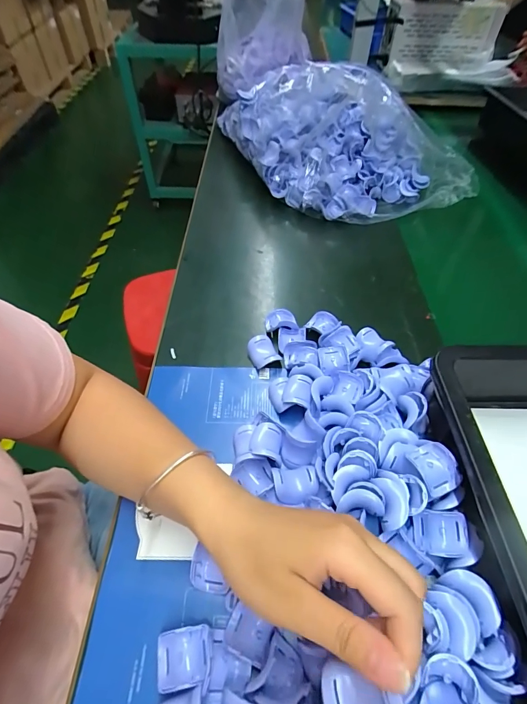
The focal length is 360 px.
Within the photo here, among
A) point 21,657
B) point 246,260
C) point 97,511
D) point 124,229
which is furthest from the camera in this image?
point 124,229

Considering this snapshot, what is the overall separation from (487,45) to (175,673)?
52.43 inches

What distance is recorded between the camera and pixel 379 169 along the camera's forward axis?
59.6 cm

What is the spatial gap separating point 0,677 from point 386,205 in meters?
0.733

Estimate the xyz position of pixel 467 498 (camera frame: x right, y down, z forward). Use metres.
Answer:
(0.160, 0.114, 0.282)

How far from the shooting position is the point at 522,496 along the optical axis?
330 millimetres

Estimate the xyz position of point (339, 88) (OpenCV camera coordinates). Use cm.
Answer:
(12.1, -41.8, 57.1)

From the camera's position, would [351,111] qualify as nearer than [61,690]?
No

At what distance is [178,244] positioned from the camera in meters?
1.692

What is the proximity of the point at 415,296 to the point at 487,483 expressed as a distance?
0.272 metres

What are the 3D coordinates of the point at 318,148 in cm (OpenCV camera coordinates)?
(8.9, -33.2, 58.7)

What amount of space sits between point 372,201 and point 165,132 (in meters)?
1.498

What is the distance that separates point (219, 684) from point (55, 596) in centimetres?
16.8

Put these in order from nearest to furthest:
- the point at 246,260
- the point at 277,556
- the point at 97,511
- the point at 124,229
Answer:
the point at 277,556 < the point at 97,511 < the point at 246,260 < the point at 124,229

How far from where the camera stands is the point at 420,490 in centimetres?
27.7

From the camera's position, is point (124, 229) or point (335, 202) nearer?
point (335, 202)

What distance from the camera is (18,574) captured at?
8.53 inches

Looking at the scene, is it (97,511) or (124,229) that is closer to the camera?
(97,511)

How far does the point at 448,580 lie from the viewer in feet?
0.827

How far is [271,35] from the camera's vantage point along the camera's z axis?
714 millimetres

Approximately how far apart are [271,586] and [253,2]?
2.973 ft

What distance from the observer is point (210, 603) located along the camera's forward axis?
26.4cm

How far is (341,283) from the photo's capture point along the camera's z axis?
480mm
